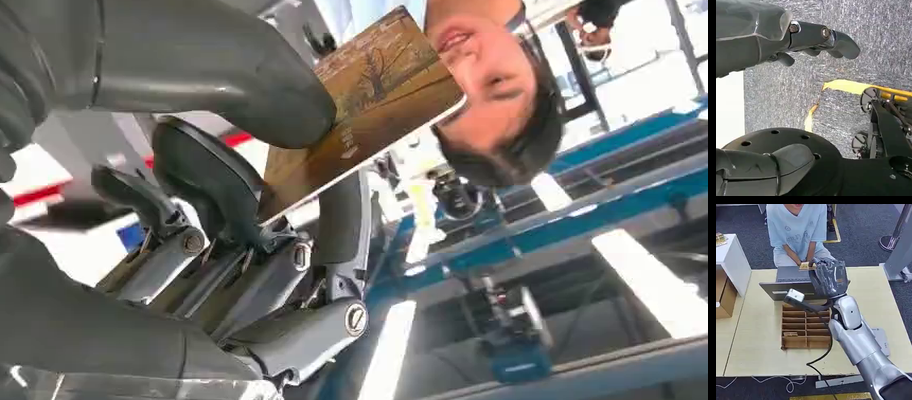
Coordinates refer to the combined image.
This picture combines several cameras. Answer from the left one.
closest to cam between the point at (509, 329) and the point at (77, 172)?
[a] the point at (509, 329)
[b] the point at (77, 172)
=> b
Distance of the point at (48, 200) from the lens?
[a] 2.71 meters
[b] 1.26 meters
=> b
distance camera the point at (419, 147)
[a] 1.96 meters
[b] 3.17 meters
=> a
How far is the point at (52, 191) from me, looking through this camera?
[a] 0.43 meters
[b] 0.62 meters
[c] 0.89 meters
[d] 1.28 meters
=> d
What margin of depth does the point at (687, 377) have over the point at (71, 151)?
[a] 0.36 meters
[b] 0.70 meters
[c] 0.09 meters
[d] 0.18 meters
=> b
Measure the straight-line distance from the point at (419, 147) to the point at (52, 191).
[a] 1.35 meters
[b] 6.47 meters
[c] 2.95 meters
=> a
What distance is there between the point at (71, 151) and the point at (509, 329)?
[a] 0.96 meters
[b] 1.84 meters
[c] 3.52 meters
=> b
